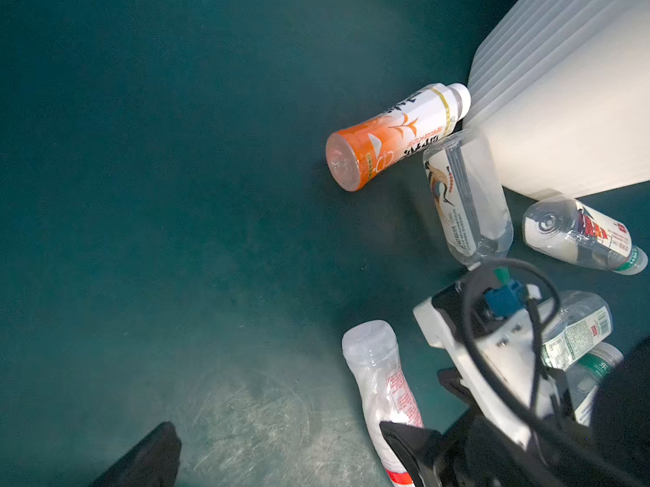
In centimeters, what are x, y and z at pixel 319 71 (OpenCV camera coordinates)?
(-0.7, -18.8, 35.7)

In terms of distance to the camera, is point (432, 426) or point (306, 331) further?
point (432, 426)

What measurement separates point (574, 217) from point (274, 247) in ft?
1.154

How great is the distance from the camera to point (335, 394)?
0.308 m

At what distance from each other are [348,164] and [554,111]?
0.201 m

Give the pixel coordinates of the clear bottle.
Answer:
(466, 201)

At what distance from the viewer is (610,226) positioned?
1.233 feet

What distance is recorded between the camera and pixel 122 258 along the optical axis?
267mm

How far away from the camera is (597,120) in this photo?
0.277 metres

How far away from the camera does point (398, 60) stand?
1.295ft

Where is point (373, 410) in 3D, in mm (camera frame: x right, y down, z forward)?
(46, 148, 267)

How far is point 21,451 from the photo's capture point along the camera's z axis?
0.225 m

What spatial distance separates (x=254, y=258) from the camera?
30.3 centimetres

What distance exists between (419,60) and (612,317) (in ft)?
1.544

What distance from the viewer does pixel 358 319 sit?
12.91 inches

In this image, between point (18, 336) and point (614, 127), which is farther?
point (614, 127)

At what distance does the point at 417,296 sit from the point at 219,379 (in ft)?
0.781

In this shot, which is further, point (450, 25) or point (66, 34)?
point (450, 25)
